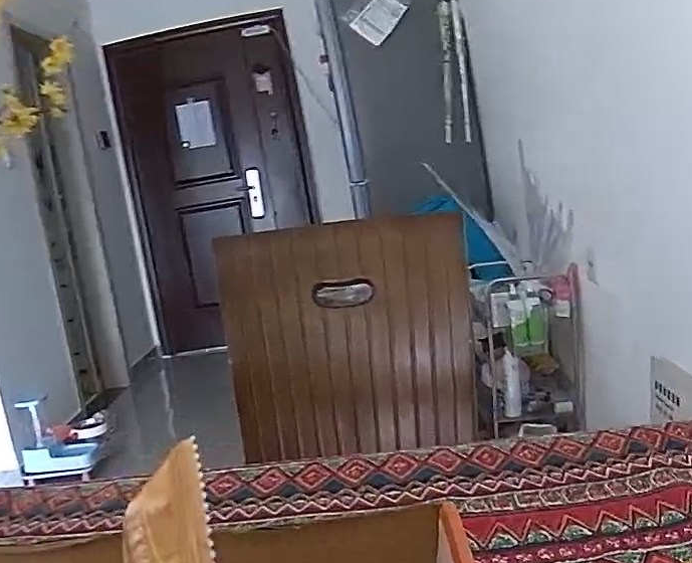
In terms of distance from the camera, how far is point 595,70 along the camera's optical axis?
5.227 ft

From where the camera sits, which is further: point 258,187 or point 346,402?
point 258,187

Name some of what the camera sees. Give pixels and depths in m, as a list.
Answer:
- dark brown door (210,182): 4.756 m
- floor (185,413): 3.421 m
- grey fridge (406,102): 3.001 m

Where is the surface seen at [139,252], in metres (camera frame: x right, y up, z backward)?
(-1.311, 0.203, -4.689)

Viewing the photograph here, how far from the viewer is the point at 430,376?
115.3 centimetres

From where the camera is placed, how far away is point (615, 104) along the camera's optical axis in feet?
4.970

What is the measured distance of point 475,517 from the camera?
0.484 m

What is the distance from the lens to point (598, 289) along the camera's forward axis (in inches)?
71.23

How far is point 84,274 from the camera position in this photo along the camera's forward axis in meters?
3.688

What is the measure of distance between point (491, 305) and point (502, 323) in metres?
0.059

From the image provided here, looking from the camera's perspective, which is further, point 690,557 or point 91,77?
point 91,77

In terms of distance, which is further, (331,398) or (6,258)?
(6,258)

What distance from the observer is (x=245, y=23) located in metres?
4.584

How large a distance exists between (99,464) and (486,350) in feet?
5.611

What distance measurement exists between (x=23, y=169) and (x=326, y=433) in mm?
2610

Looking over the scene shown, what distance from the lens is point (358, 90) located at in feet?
9.854

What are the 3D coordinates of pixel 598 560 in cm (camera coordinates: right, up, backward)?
(15.6, -15.4, -40.6)

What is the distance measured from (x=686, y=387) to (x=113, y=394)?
3194mm
